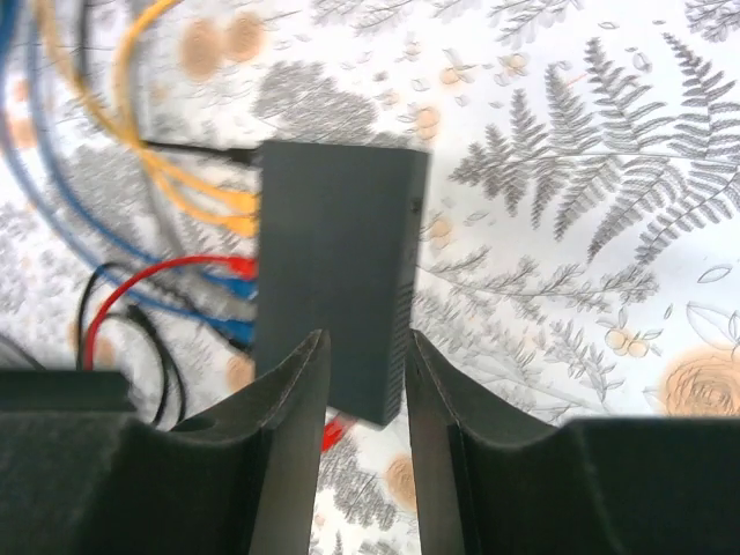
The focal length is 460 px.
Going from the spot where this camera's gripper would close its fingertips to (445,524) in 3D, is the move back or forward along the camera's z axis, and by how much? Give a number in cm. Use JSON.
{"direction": "back", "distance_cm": 8.1}

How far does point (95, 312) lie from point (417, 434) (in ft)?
1.359

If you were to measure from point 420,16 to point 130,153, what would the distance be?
0.254 meters

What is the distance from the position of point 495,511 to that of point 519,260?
0.648ft

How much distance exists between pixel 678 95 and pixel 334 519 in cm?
32.5

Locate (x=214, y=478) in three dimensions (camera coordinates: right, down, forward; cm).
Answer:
(-1.7, 2.1, 4.8)

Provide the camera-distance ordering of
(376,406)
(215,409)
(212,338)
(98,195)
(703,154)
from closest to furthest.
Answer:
(215,409) < (703,154) < (376,406) < (212,338) < (98,195)

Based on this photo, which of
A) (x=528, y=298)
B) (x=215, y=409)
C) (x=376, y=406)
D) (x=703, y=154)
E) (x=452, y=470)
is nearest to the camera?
(x=452, y=470)

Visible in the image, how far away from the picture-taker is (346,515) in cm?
32.0

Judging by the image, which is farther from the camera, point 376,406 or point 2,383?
point 376,406

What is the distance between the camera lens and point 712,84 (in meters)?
0.187

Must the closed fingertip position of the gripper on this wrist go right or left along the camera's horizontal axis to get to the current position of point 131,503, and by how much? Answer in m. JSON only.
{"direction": "left", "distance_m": 0.017}

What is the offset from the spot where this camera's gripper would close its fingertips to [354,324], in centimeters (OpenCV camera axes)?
(-0.8, 0.5, 10.9)

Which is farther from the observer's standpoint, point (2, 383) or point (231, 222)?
point (231, 222)

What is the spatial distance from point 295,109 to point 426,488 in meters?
0.249

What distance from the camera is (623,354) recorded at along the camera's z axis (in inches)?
8.67

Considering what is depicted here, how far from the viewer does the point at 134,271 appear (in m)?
0.383

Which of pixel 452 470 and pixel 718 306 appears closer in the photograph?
pixel 452 470

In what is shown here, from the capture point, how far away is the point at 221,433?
0.068 metres

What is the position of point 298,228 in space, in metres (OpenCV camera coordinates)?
(-0.042, -0.032, 0.266)

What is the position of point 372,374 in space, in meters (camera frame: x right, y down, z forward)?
(0.001, 0.052, 0.259)

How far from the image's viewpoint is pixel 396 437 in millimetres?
289

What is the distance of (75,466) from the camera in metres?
0.031

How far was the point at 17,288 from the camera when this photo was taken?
481 mm

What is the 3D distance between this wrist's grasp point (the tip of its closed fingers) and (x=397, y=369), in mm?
117

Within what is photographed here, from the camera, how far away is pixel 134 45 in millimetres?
338

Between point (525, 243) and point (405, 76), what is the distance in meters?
0.111
